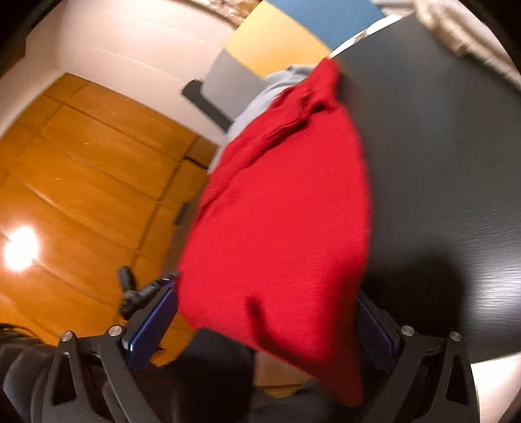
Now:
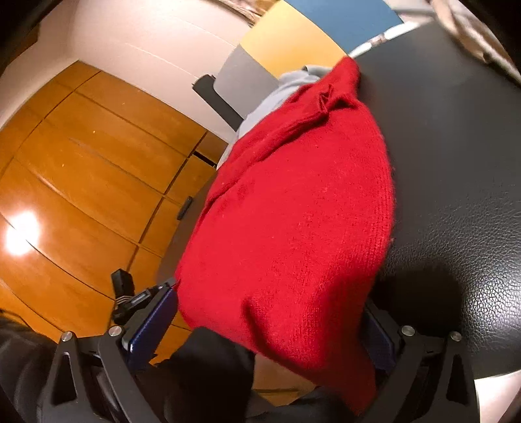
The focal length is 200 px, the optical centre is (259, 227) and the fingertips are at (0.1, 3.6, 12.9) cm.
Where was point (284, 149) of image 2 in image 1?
[269, 154]
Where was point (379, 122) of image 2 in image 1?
[357, 123]
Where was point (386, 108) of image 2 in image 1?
[364, 108]
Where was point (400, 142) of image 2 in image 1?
[375, 143]
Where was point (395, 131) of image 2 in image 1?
[374, 131]
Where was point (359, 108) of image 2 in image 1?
[338, 110]
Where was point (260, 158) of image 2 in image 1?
[247, 163]
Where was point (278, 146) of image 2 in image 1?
[264, 151]
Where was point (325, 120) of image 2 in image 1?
[305, 124]
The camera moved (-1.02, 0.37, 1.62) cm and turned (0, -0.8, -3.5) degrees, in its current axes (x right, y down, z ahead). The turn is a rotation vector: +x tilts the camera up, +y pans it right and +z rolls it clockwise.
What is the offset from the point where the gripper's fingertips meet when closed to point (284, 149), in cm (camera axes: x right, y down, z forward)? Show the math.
In image 1: (269, 154)
Lens distortion: small
Without the rotation = (269, 154) rotated by (0, 0.8, 3.5) degrees = (276, 155)
Disparity in x = 276 - 284 = -8 px, too small to triangulate
Depth by eye ≈ 29.1 cm
Right of the camera ≈ 3.8 cm
Down from the camera ≈ -12.0 cm
Offset = (right, down, depth) - fingertips = (3.8, -12.0, 29.1) - (0.1, 3.6, 12.9) = (3.7, -15.6, 16.2) cm
Would the fingertips close on that exact spot? no
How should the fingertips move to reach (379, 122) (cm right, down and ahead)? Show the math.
In image 1: (357, 123)
Lens distortion: too large to triangulate
Depth by eye ≈ 17.0 cm
Right of the camera ≈ 13.3 cm
Down from the camera ≈ -11.6 cm
Offset = (right, down, depth) - fingertips = (13.3, -11.6, 17.0) - (0.1, 3.6, 12.9) = (13.2, -15.2, 4.1) cm
Would the fingertips close on that exact spot? no
